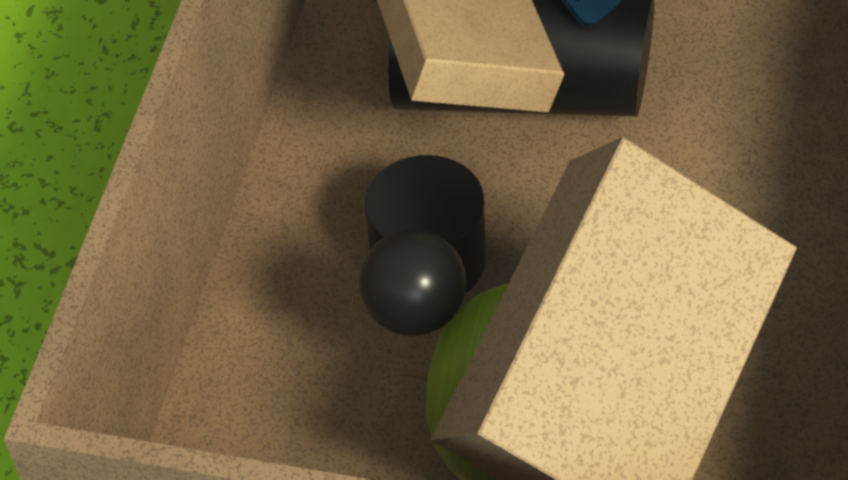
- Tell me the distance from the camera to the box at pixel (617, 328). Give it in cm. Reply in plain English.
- Around 63.4 cm.
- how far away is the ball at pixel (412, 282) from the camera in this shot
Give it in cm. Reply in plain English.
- It's about 69.3 cm away.
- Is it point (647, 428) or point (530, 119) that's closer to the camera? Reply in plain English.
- Closer: point (647, 428)
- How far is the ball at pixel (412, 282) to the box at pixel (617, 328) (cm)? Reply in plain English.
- About 9.1 cm.
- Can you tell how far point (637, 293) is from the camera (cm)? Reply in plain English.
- Approximately 63.9 cm.
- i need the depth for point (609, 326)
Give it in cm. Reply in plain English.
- Point (609, 326) sits about 63.3 cm away.
